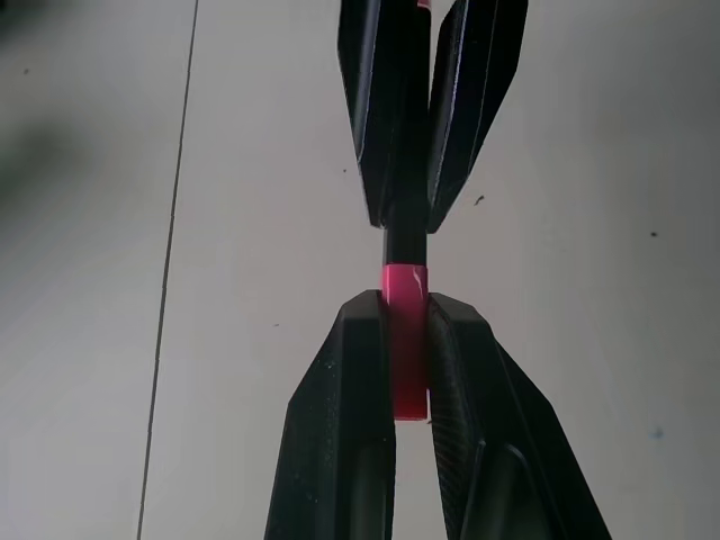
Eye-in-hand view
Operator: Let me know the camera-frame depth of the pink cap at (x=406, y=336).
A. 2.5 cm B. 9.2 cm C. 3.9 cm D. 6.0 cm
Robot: B. 9.2 cm
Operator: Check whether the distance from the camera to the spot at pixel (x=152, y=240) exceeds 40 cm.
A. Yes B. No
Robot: B. No
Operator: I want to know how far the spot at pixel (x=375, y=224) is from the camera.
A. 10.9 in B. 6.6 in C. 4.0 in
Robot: C. 4.0 in
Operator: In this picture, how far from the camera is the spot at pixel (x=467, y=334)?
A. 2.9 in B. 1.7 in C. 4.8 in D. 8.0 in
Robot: A. 2.9 in
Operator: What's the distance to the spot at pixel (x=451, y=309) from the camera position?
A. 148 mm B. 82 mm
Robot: B. 82 mm
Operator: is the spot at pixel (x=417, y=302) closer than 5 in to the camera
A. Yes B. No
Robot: A. Yes
